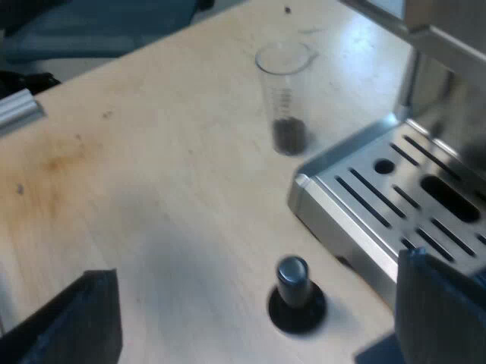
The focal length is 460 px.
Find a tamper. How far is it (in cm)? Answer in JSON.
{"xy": [295, 292], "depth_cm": 35.1}
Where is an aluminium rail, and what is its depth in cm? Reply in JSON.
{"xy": [19, 110], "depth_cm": 59.3}
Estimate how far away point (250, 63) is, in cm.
62.1
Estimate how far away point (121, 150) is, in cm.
54.8
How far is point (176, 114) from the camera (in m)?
0.575
